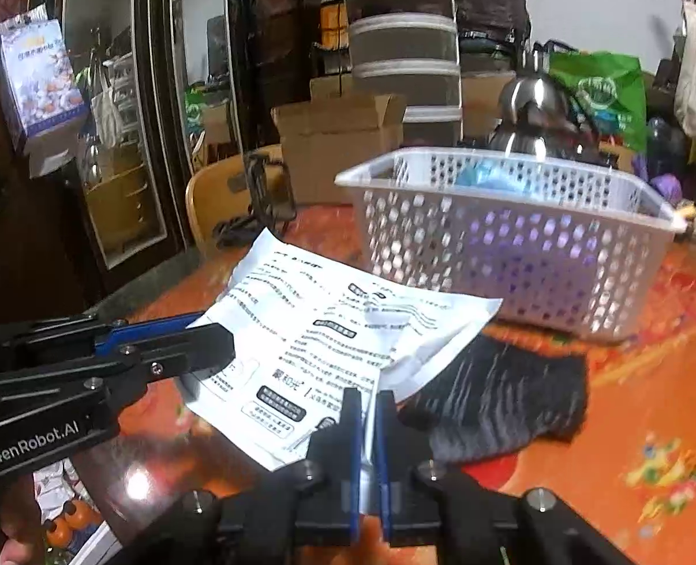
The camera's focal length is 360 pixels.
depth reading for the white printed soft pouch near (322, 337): 15.3 cm
